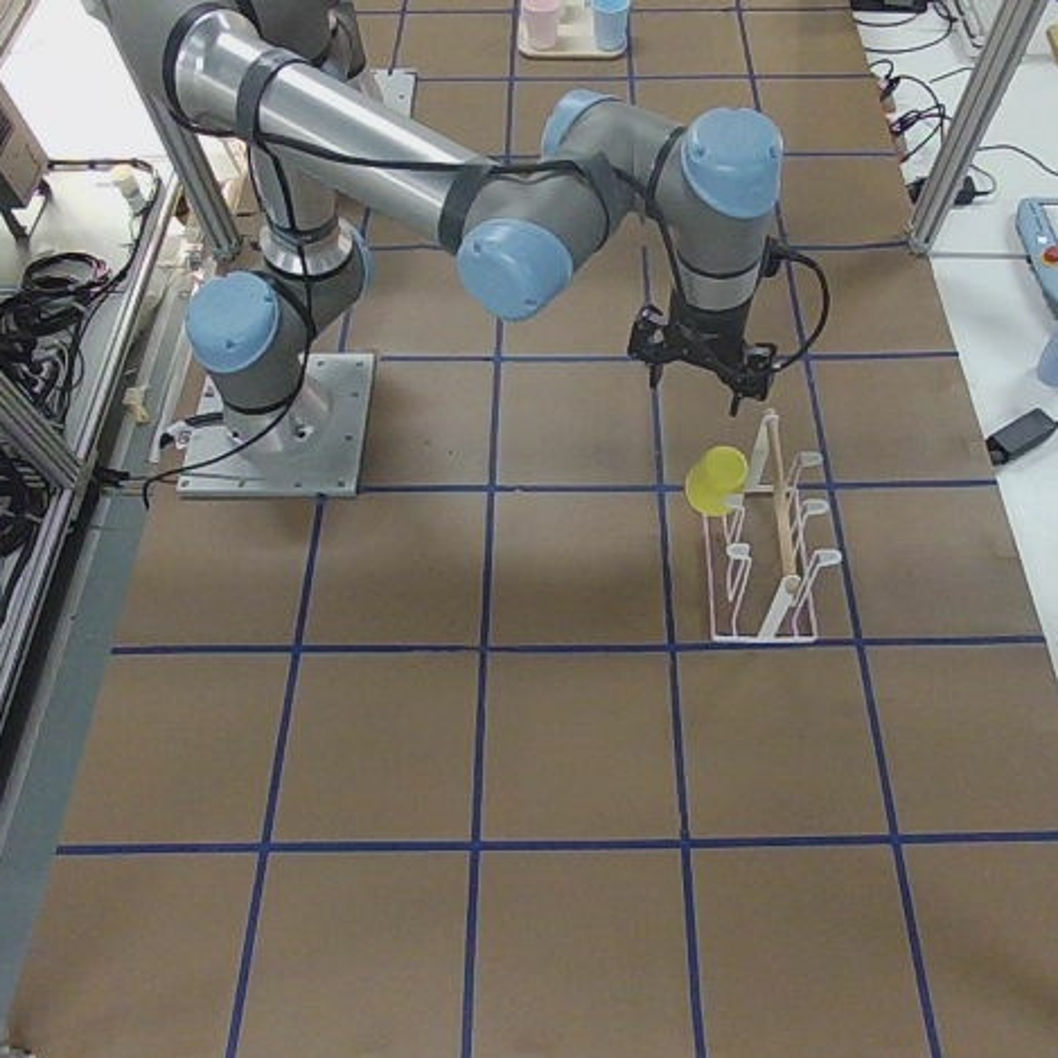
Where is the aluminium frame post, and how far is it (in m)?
(950, 177), 1.273 m
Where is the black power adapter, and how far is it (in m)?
(1029, 427), 1.296 m
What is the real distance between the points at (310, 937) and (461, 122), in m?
1.397
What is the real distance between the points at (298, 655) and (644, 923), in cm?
52.6
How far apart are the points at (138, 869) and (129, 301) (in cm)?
180.5
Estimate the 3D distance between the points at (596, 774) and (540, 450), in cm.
47.3
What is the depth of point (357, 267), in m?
1.107
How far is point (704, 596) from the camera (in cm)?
109.0
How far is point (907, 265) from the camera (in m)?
1.392
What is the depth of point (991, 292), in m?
1.464
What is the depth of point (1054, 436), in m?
1.309
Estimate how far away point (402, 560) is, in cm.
112.6
